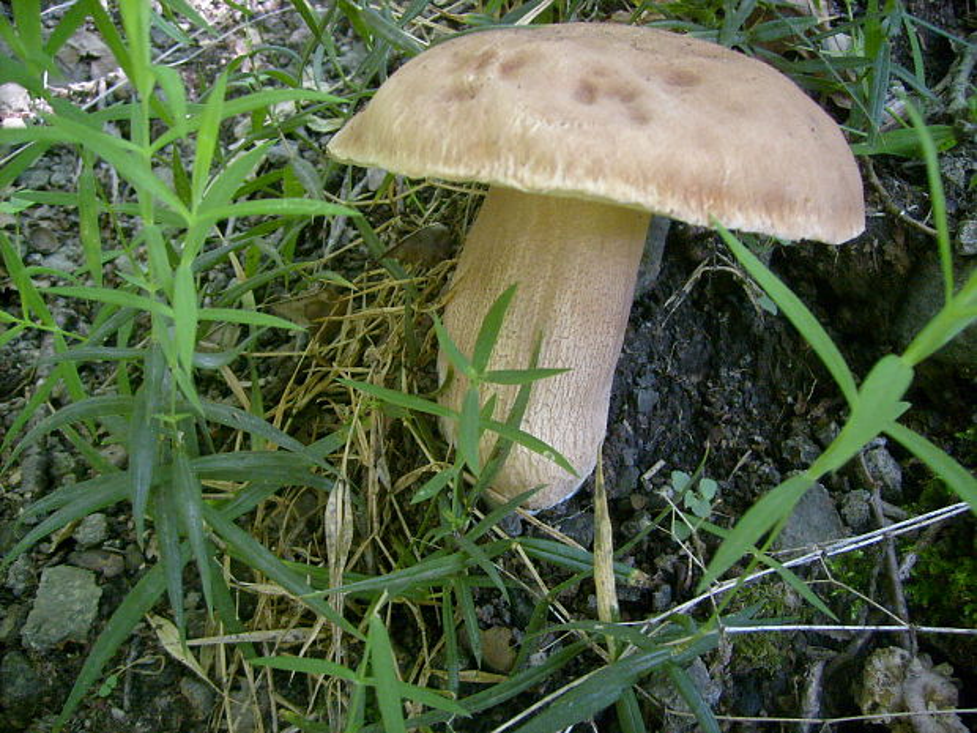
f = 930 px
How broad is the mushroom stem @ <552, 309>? 0.046 meters
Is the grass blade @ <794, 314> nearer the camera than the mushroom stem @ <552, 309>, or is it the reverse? the grass blade
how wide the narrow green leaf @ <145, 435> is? 0.006 meters
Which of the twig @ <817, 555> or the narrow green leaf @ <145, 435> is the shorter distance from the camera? the narrow green leaf
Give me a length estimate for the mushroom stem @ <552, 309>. 0.079 meters
